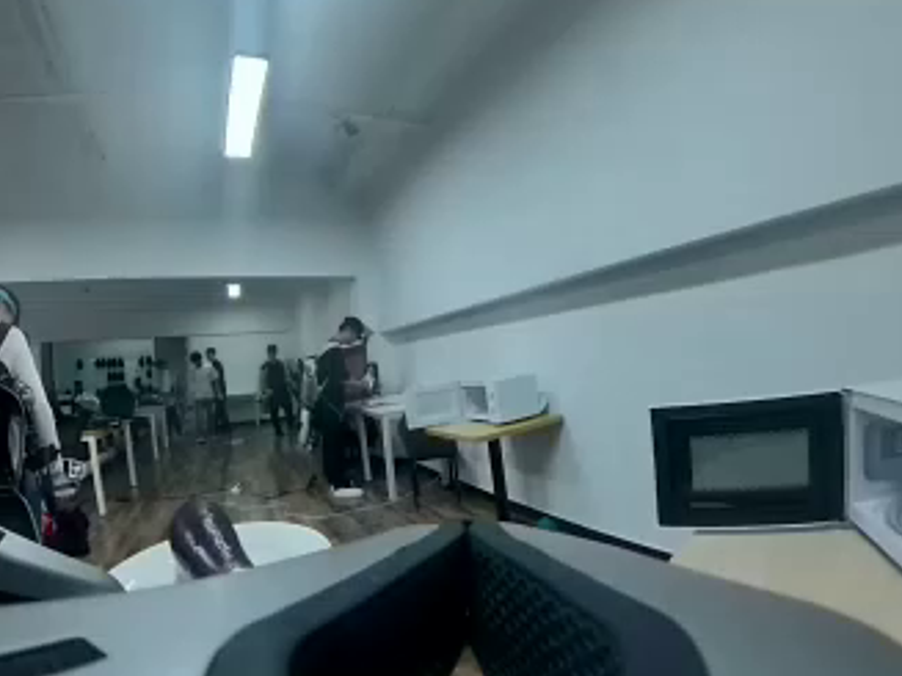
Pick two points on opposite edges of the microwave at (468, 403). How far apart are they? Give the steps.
Actual size ≈ 82.9 cm
Edge pixels: (405, 410), (540, 396)
Size in pixels = √((540 - 405)² + (410 - 396)²) = 136 px
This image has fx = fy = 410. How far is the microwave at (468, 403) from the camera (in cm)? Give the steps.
Distance = focal length · actual size / size in pixels = 410 · 82.9 / 136 = 249.9 cm
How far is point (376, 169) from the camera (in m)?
4.19
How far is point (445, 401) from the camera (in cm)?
261.0
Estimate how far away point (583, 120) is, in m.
1.94
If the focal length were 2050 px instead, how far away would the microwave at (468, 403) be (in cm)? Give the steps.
Distance = focal length · actual size / size in pixels = 2050 · 82.9 / 136 = 1249.6 cm
